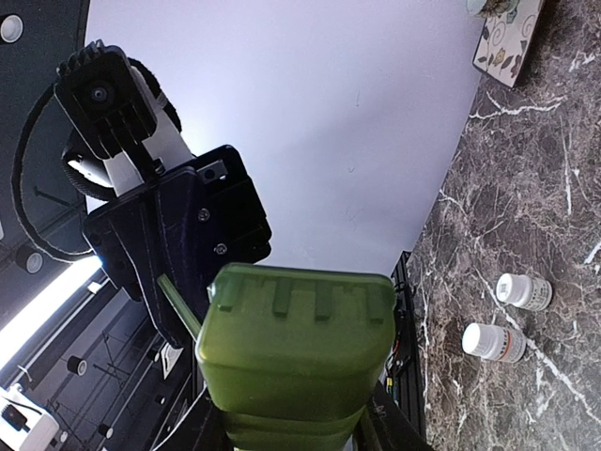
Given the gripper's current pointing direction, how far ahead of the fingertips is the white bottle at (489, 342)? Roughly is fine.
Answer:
11 centimeters
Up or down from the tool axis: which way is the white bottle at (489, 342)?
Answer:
down
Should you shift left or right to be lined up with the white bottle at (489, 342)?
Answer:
right
